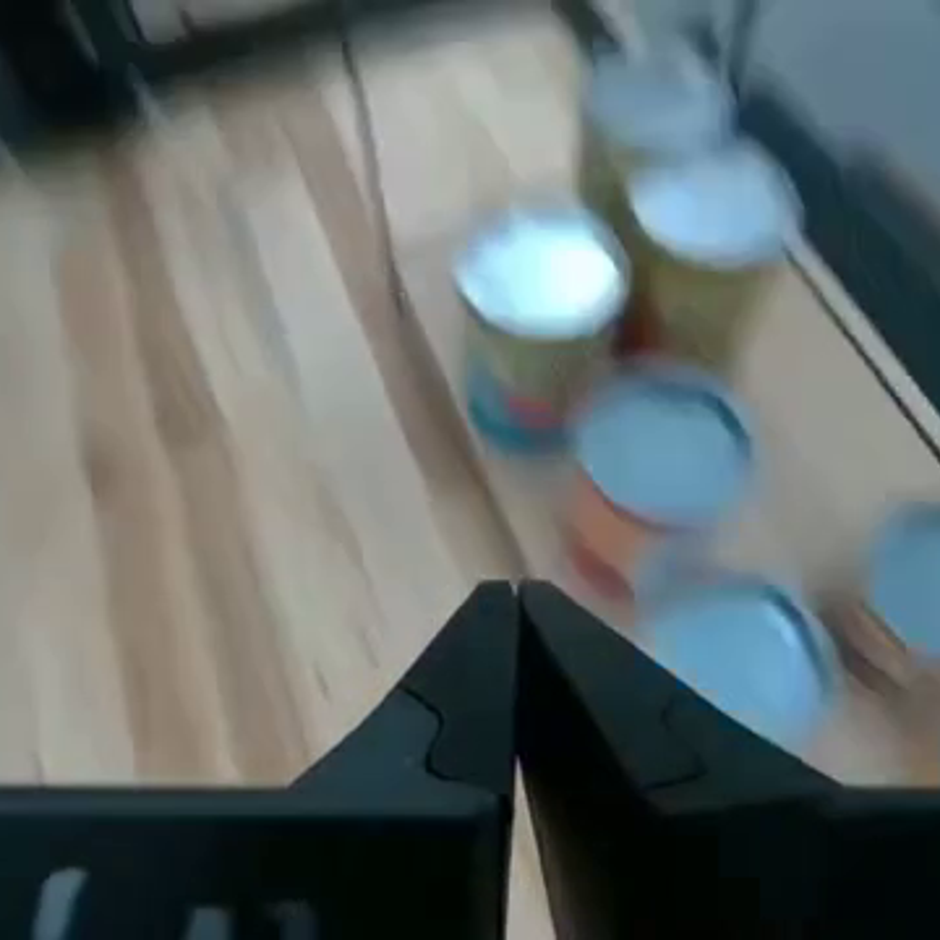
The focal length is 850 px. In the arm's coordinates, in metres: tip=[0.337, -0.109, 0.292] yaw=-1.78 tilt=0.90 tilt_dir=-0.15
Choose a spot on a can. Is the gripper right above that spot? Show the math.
Can: pixel (661, 432)
Spot straight below the gripper: (514, 876)
Error right in the image ≈ 0.061 m
Error up in the image ≈ 0.139 m
Image right, in the arm's axes = (cos(yaw), sin(yaw)) = (cos(-1.78), sin(-1.78)) = (-0.208, -0.978)
Image up, in the arm's axes = (-sin(yaw), cos(yaw)) = (0.978, -0.208)
Move = error right · image right + error up · image up = 0.061 · (-0.208, -0.978) + 0.139 · (0.978, -0.208) = (0.123, -0.089) m
Target = tip + move = (0.337, -0.109) + (0.123, -0.089) = (0.460, -0.198) m
Length of the move = √(0.123² + (-0.089)²) = 0.152 m
Lined up (within 0.02 m)? 0.152 ≥ 0.02, so no
